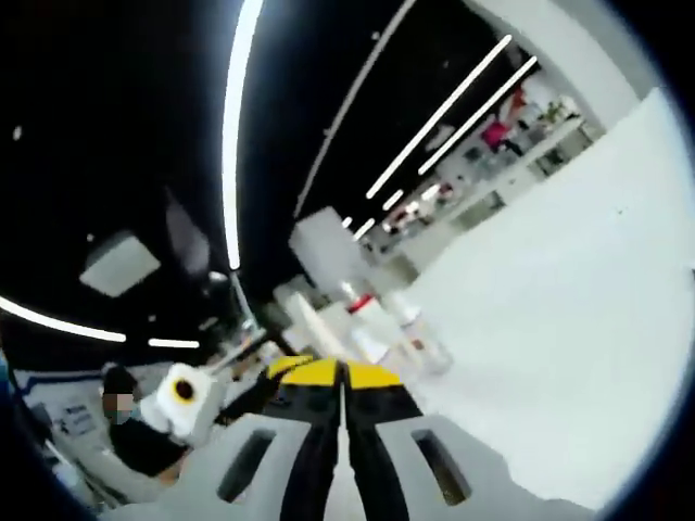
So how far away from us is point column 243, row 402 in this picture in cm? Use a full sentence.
Point column 243, row 402 lies at roughly 18.4 centimeters from the camera.
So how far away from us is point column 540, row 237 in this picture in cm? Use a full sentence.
Point column 540, row 237 lies at roughly 32.4 centimeters from the camera.
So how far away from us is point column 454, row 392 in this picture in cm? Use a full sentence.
Point column 454, row 392 lies at roughly 19.4 centimeters from the camera.
